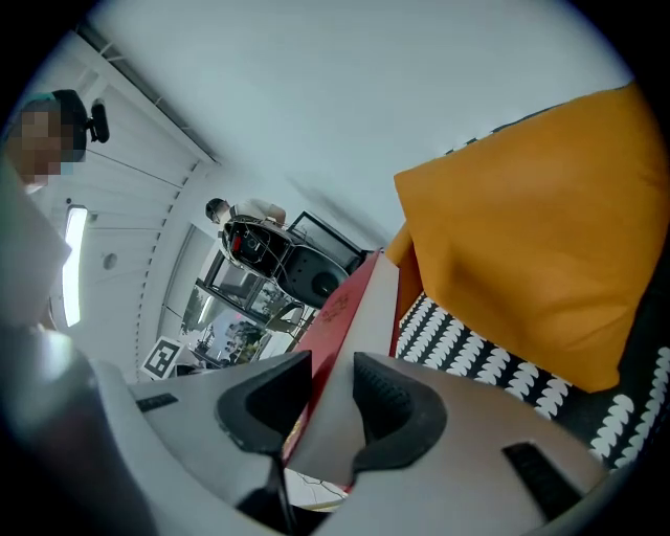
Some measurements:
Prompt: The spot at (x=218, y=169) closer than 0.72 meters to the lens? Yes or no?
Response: no

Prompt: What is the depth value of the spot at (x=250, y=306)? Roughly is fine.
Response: about 2.1 meters

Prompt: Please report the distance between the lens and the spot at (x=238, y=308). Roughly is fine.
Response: about 2.0 meters

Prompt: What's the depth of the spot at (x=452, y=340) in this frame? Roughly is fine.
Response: about 0.3 meters

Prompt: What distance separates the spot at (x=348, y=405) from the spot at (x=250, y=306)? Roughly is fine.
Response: about 2.4 meters

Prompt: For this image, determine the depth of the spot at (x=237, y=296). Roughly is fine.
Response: about 2.0 meters

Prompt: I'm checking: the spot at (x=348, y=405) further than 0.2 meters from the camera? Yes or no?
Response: no

